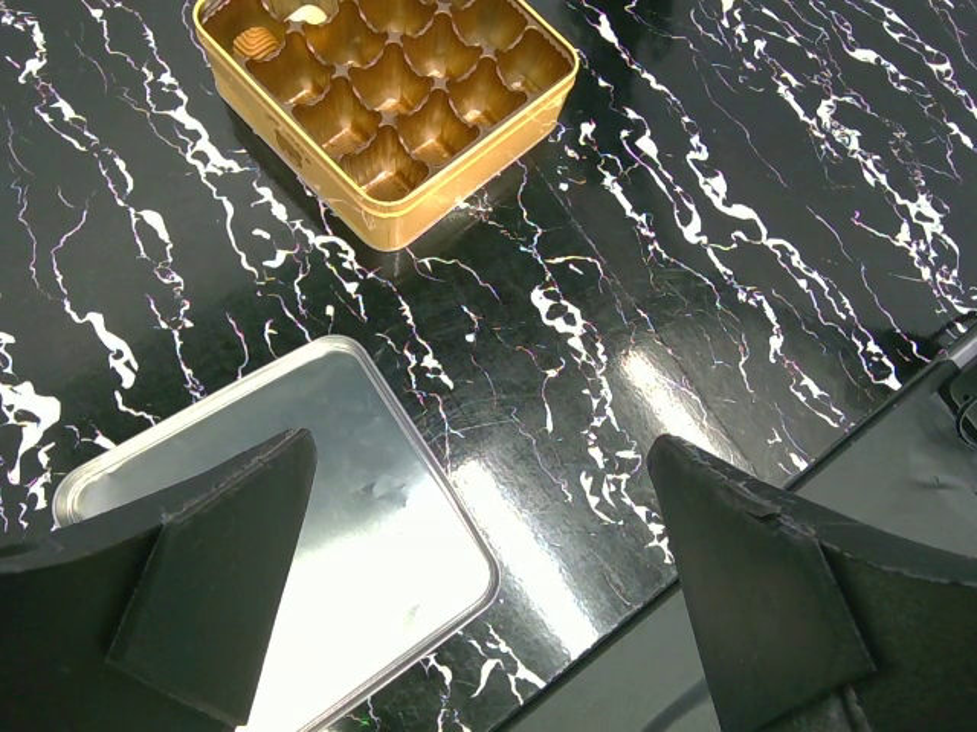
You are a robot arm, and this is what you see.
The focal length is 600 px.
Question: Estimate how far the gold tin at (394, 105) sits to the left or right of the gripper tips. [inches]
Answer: 2.6 inches to the left

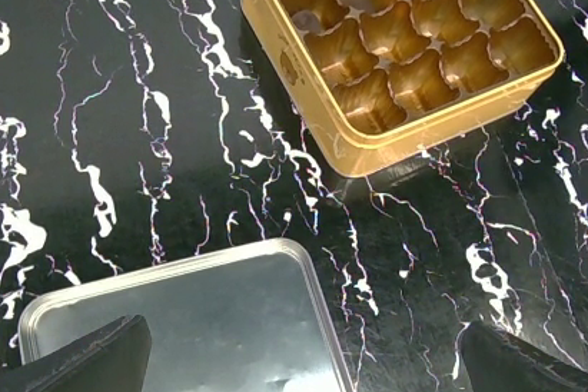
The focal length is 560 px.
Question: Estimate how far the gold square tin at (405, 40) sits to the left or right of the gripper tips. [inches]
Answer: 2.6 inches to the right

